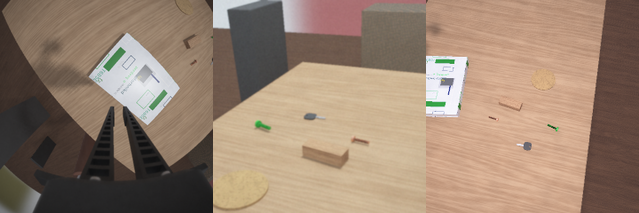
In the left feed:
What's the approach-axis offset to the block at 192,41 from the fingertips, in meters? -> That'd be 0.152 m.
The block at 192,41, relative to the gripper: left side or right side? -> Right, judging by the image.
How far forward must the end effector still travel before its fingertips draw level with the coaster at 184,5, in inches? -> About 6.8 in along the axis.
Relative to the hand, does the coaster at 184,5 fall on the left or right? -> Confirmed: right.
